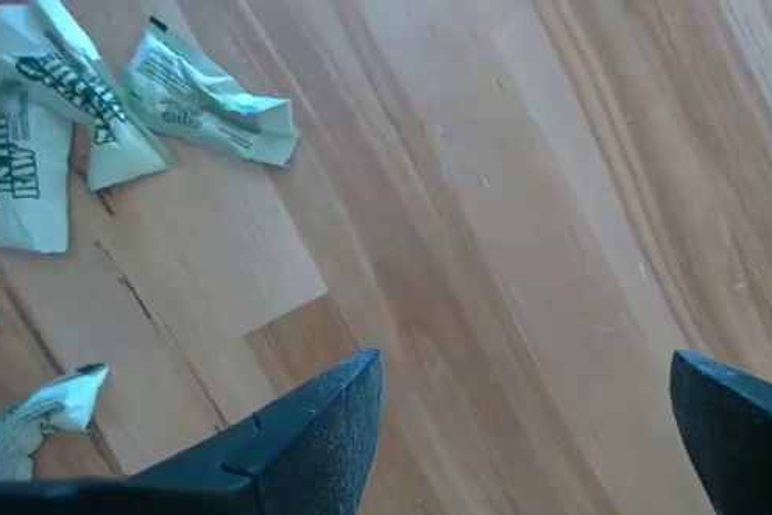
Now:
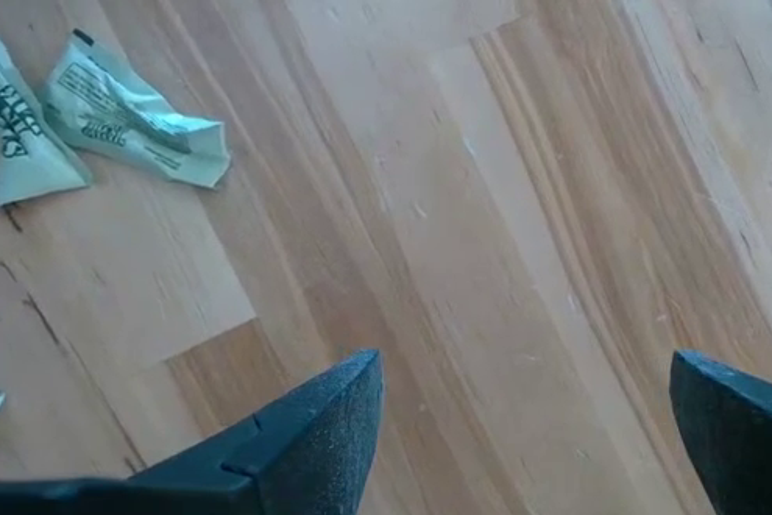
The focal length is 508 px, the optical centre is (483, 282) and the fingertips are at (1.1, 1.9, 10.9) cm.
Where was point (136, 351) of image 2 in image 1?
[219, 326]
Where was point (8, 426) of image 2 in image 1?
[113, 397]
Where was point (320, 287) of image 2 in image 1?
[388, 261]
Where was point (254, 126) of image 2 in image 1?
[319, 102]
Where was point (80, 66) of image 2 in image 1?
[157, 52]
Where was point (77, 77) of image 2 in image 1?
[154, 63]
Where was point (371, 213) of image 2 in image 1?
[436, 186]
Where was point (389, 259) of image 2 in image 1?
[455, 232]
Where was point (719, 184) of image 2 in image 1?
out of view
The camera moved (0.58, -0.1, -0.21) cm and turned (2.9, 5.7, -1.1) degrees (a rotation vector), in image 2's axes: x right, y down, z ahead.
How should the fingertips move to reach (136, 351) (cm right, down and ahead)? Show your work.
Match in image 1: (219, 326)
Lens distortion: small, but the parallax is too slight for a reliable depth
Depth ≈ 15.8 cm
Right of the camera ≈ -11.0 cm
Down from the camera ≈ 2.2 cm
From the fingertips = (right, down, depth) - fingertips = (-11.0, 2.2, 15.8) - (1.1, 1.9, 10.9) = (-12.1, 0.3, 4.9) cm
Between the fingers? no
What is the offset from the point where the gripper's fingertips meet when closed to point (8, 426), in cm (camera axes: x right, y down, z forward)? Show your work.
Match in image 1: (113, 397)
Lens distortion: small
Without the rotation = (113, 397) rotated by (-2.9, -5.7, 1.1) degrees = (21, 427)
Shift in x = 21 - 8 = 13 px
Pixels from centre = 21 - 483 = -462 px
Depth = (focal length × move right - pixels from centre × move ahead) / shift = (508 × 0.58 - (-462) × (-0.21)) / 13 = (294.64 - 97.02) / 13 = 197.62 / 13 = 15.2 cm
Right of the camera ≈ -14.4 cm
Down from the camera ≈ 4.4 cm
From the fingertips = (right, down, depth) - fingertips = (-14.4, 4.4, 15.2) - (1.1, 1.9, 10.9) = (-15.5, 2.5, 4.3) cm
Between the fingers? no
